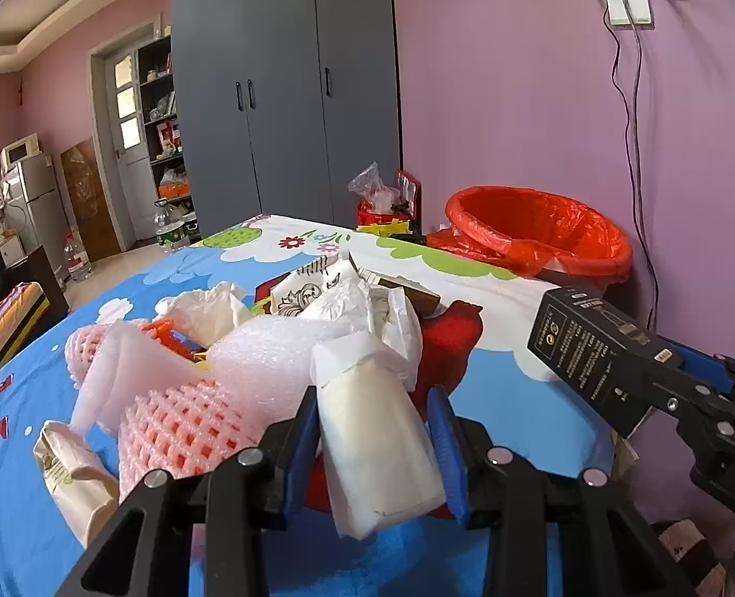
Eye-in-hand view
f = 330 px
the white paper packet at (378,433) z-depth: 3.7 in
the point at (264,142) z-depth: 60.4 in
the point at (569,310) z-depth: 5.6 in
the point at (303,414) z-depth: 3.8 in
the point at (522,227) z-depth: 19.8 in
